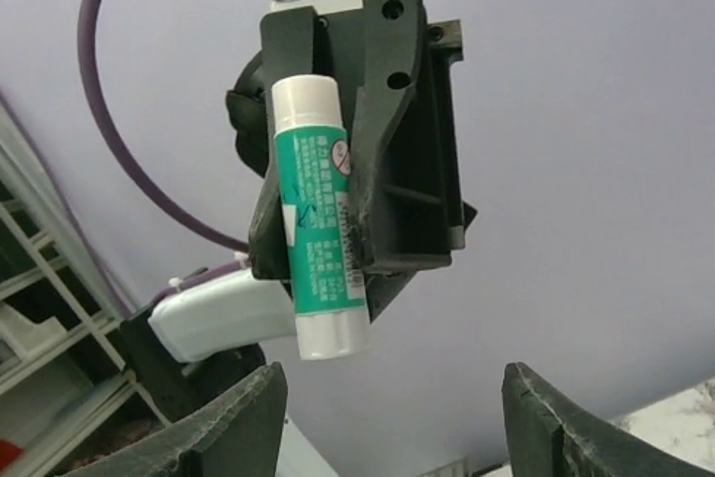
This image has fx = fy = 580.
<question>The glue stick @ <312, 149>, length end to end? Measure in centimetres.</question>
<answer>Approx. 7.2 cm</answer>
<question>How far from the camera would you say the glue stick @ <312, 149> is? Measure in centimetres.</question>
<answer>Approx. 14.3 cm</answer>
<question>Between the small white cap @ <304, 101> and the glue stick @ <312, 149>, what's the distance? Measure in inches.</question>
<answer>Approx. 0.5 in</answer>
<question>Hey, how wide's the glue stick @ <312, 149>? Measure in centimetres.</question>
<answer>Approx. 1.6 cm</answer>
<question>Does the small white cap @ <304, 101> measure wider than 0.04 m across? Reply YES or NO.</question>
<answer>NO</answer>
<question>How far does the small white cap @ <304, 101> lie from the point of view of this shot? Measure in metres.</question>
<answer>Approx. 0.144 m</answer>
